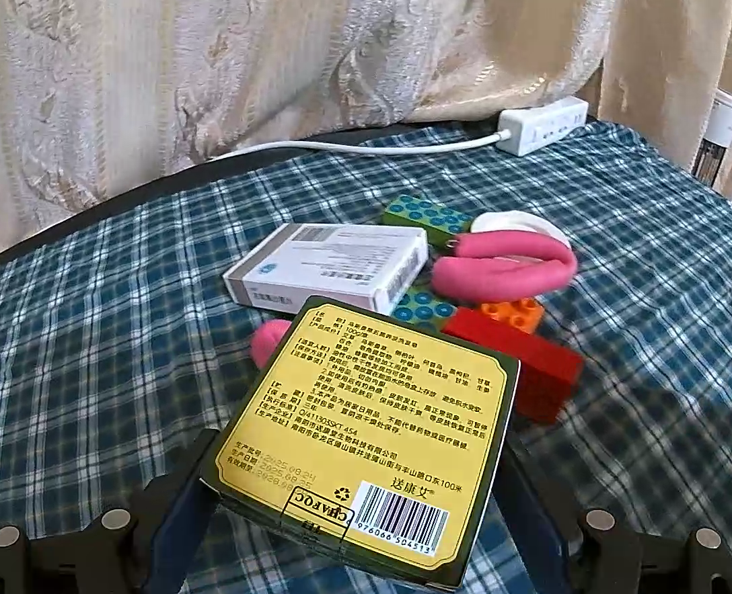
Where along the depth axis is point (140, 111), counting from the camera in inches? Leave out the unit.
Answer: 12.4
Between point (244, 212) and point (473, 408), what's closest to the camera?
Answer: point (473, 408)
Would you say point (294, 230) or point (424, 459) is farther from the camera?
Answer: point (294, 230)
